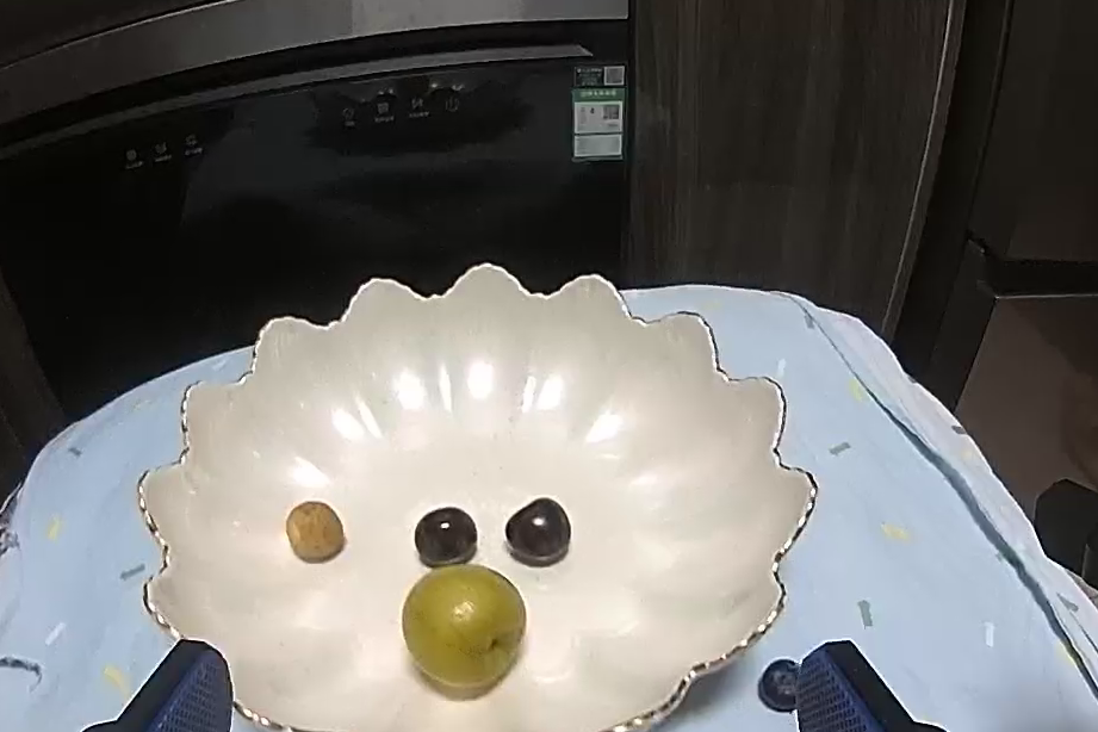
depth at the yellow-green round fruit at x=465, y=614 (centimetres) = 26
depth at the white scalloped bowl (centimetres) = 41
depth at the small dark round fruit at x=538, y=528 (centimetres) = 32
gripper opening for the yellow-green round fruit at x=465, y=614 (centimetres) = 5
